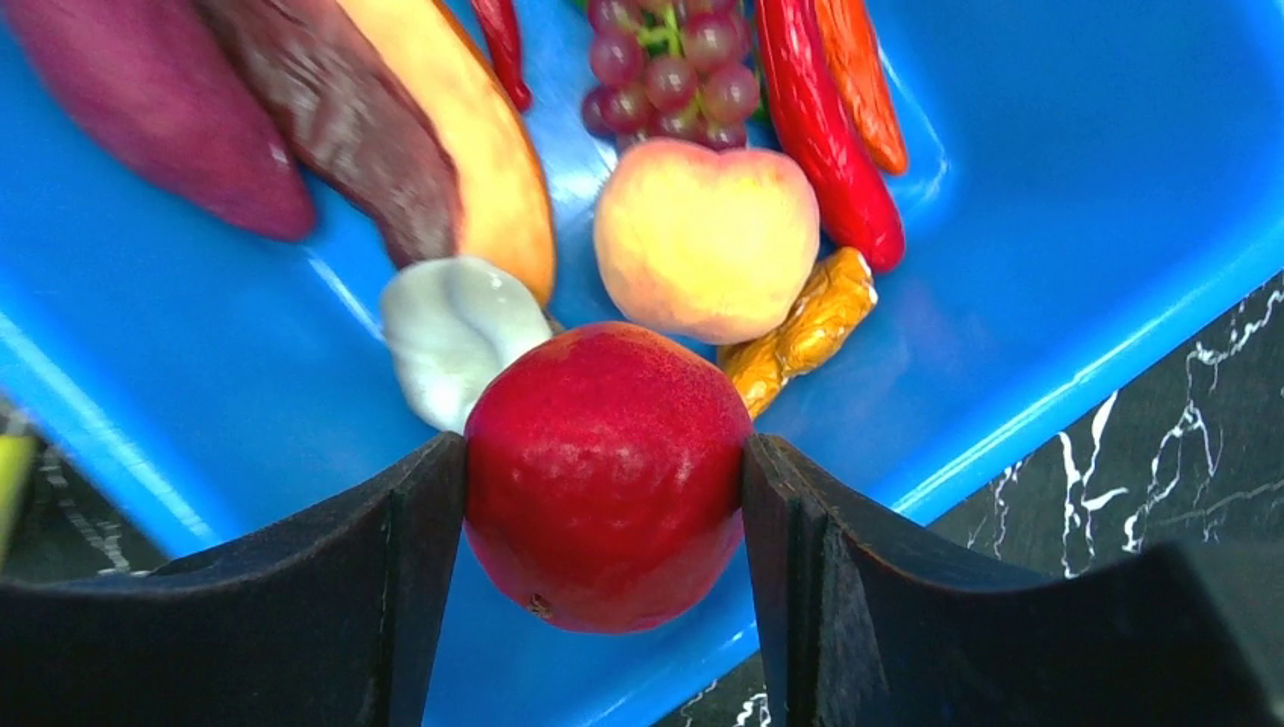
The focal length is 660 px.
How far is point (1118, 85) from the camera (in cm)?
19.8
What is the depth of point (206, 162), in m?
0.203
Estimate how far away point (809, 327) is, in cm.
22.9
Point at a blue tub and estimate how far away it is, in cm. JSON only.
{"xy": [1089, 196], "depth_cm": 21.3}
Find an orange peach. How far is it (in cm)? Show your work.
Pixel: (706, 226)
Edges: (593, 231), (815, 254)
Size in the image = sqrt((815 - 593)^2 + (254 - 231)^2) = 223 px
Real size ≈ 7.5 cm
Depth = focal length * real size / size in the image = 660 * 7.5 / 223 = 22.2 cm
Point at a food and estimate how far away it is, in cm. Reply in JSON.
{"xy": [607, 430], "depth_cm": 13.1}
